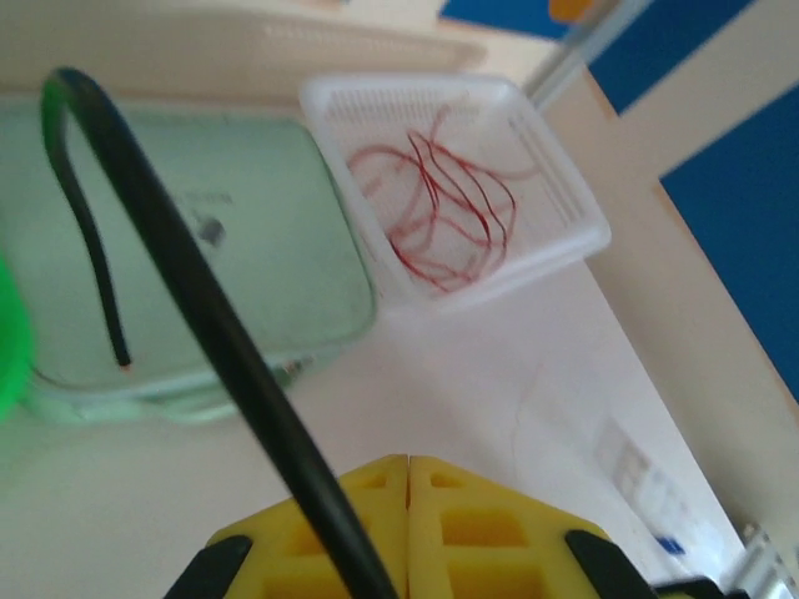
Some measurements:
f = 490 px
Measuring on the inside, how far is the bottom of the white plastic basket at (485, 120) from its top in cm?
9.6 centimeters
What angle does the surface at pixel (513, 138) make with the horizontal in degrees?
76°
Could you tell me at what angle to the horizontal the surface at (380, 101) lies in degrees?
80°
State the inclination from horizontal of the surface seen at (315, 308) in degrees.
4°
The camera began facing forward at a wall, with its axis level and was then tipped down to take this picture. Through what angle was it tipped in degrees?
51°
